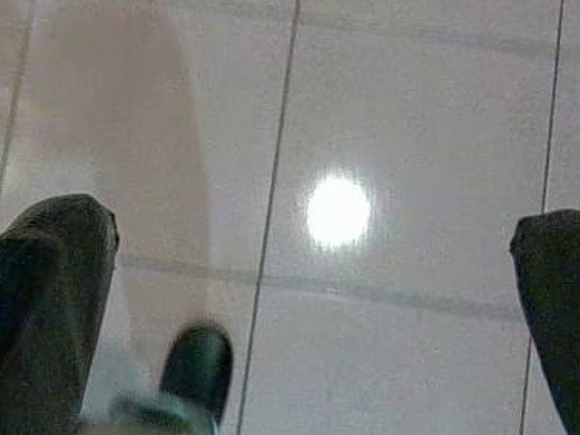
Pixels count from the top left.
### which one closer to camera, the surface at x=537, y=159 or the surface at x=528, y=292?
surface at x=528, y=292

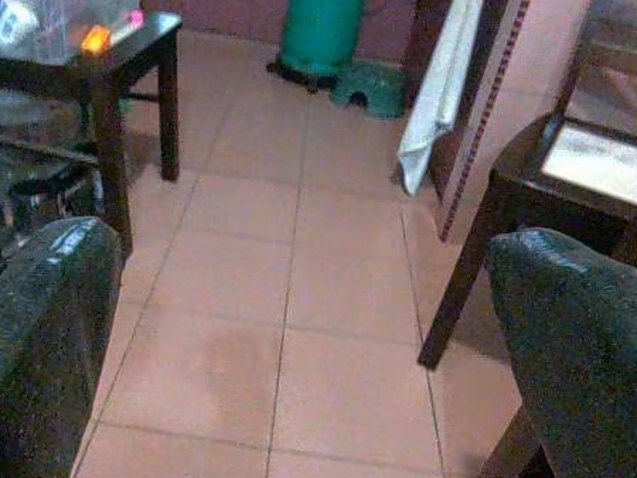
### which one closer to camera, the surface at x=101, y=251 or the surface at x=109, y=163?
surface at x=101, y=251

